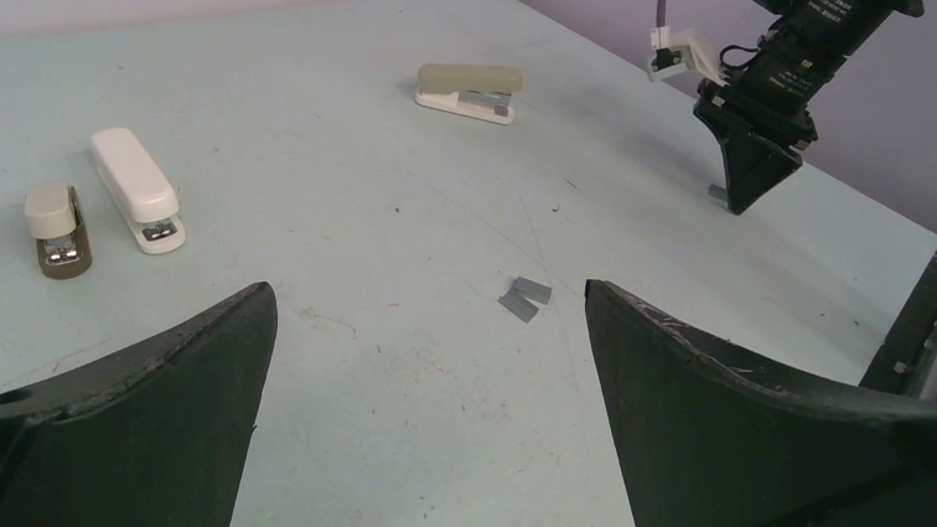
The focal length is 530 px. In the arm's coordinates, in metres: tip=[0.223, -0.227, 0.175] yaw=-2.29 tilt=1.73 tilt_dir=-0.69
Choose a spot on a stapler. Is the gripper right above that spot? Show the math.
Stapler: at (467, 89)
Going straight down, the gripper lands at: (370, 525)
Offset right in the picture ≈ 0.060 m
Offset up in the picture ≈ 0.406 m
Picture right, in the arm's axes = (cos(yaw), sin(yaw)) = (cos(-2.29), sin(-2.29)) = (-0.659, -0.752)
Picture up, in the arm's axes = (-sin(yaw), cos(yaw)) = (0.752, -0.659)
Move = offset right × picture right + offset up × picture up = 0.060 × (-0.659, -0.752) + 0.406 × (0.752, -0.659) = (0.266, -0.313) m
New position = tip + move = (0.223, -0.227) + (0.266, -0.313) = (0.489, -0.540) m
Distance to move = √(0.266² + (-0.313)²) = 0.411 m
Lined up (within 0.02 m)? 0.411 ≥ 0.02, so no
